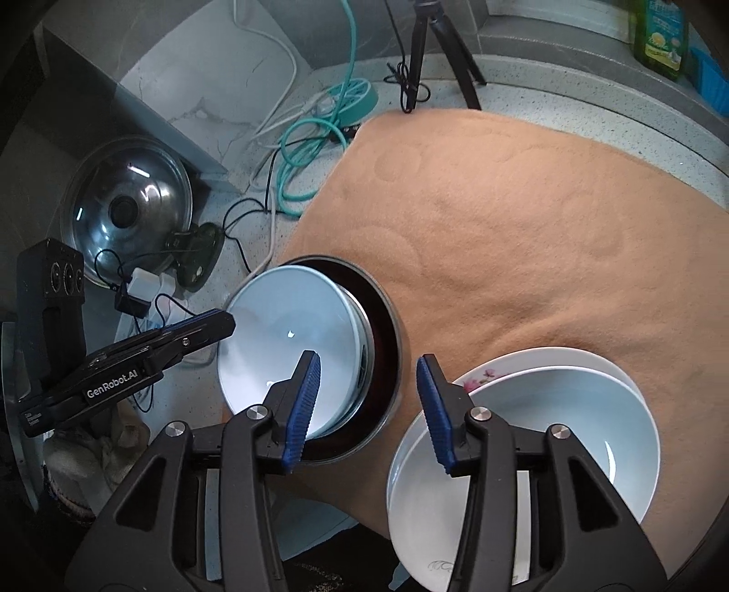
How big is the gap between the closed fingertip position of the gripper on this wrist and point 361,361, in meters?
0.017

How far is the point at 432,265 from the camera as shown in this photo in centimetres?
23.1

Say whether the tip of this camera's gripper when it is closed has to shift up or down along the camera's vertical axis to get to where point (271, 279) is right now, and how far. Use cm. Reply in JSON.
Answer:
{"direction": "up", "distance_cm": 4.1}

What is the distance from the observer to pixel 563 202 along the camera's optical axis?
19.3cm

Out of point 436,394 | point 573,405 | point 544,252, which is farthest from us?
point 544,252

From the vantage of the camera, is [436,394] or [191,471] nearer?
[191,471]

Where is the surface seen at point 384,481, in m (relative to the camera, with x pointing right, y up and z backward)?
(0.017, -0.161, -0.189)

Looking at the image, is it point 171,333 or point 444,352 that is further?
point 444,352

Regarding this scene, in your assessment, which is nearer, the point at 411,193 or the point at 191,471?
the point at 191,471

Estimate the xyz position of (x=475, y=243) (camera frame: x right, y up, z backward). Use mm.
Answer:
(94, 36, -219)

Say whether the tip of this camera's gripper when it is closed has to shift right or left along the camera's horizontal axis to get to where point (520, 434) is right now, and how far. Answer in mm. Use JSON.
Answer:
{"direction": "right", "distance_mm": 47}

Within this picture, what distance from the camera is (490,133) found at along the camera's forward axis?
24.8cm

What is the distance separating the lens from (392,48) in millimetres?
347

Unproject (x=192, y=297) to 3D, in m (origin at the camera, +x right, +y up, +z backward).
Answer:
(-0.301, -0.020, -0.429)

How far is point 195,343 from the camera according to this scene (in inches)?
6.11

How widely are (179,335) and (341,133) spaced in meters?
0.329

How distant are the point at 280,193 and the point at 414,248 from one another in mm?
247

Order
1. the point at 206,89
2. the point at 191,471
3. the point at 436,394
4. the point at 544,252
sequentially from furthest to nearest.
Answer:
the point at 206,89 > the point at 544,252 > the point at 436,394 > the point at 191,471

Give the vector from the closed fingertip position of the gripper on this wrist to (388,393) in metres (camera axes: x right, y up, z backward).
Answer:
(0.013, -0.024, -0.020)

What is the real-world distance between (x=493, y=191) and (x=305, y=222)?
0.660 feet

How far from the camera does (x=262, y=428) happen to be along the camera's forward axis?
6.9 cm

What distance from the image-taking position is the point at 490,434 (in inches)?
2.48

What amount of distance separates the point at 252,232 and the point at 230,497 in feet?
1.358

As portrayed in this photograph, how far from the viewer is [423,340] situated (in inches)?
8.48

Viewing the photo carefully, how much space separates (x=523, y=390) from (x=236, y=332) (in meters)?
0.195

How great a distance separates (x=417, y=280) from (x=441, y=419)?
16.6cm

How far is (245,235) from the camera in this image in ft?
1.359
